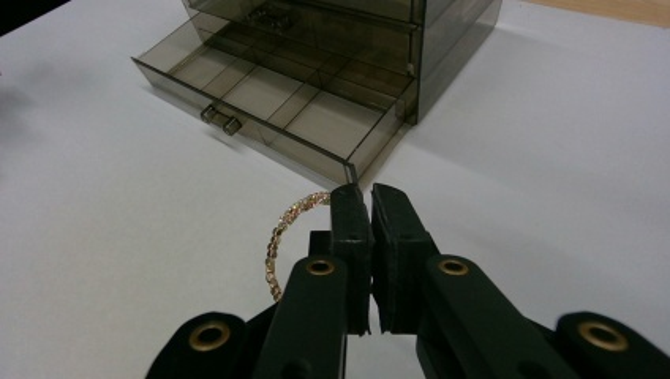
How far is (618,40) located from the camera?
0.26 metres

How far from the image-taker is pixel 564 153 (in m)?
0.20

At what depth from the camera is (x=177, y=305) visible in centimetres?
18.5

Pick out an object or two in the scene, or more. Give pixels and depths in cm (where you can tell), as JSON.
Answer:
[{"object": "divided drawer", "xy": [271, 98], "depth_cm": 27.4}, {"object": "bracelet", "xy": [277, 232]}]

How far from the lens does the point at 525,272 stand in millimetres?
169

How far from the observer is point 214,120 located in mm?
243

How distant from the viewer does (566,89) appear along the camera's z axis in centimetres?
23.5

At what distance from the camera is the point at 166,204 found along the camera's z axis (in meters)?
0.23

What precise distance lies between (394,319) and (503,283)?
115 mm

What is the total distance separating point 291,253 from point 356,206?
0.11 meters

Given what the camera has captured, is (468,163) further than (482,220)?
Yes

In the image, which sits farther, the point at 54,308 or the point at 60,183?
the point at 60,183

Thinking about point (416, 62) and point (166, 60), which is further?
point (166, 60)

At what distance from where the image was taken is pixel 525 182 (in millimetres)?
198

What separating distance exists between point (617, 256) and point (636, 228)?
21 millimetres

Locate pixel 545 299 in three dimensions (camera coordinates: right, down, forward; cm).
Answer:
(10.0, 5.2, 16.1)

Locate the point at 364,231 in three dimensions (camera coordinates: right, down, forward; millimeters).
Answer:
(7, 10, 80)

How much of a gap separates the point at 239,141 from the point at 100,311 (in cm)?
13.5
